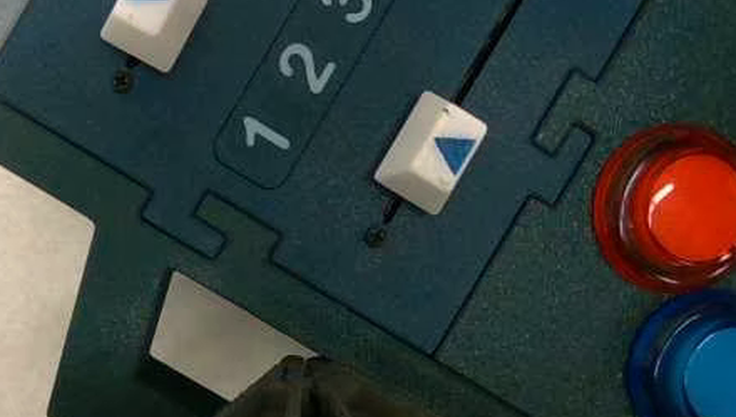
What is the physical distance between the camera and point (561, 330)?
15.5cm

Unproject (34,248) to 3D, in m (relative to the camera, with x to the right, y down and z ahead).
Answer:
(-0.105, 0.012, 0.216)

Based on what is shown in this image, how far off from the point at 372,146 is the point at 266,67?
0.026 meters

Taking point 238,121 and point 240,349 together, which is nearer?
point 238,121

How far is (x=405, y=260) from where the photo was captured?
0.486ft

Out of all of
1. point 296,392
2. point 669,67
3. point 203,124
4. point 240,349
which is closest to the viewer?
point 296,392

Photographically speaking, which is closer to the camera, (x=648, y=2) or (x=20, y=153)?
(x=20, y=153)

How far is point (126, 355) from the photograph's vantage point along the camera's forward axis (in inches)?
5.36

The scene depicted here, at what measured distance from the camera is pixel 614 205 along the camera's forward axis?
15.4cm

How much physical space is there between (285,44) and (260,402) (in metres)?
0.071

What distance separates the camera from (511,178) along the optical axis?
15.3 centimetres

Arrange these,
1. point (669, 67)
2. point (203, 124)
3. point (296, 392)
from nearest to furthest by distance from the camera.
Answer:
point (296, 392) < point (203, 124) < point (669, 67)

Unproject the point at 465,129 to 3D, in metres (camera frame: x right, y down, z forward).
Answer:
(0.017, -0.014, 0.135)

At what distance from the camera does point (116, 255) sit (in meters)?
0.136

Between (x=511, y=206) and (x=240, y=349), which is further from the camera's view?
(x=240, y=349)

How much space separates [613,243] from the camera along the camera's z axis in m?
0.155

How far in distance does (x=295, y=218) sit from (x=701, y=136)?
8.3 cm

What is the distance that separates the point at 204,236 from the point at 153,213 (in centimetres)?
1.1

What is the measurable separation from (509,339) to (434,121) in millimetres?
49

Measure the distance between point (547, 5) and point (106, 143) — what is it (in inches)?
3.62

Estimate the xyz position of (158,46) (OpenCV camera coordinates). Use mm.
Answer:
(-37, -29, 127)

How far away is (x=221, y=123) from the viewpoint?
0.141 metres

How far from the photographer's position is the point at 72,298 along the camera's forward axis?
218 mm
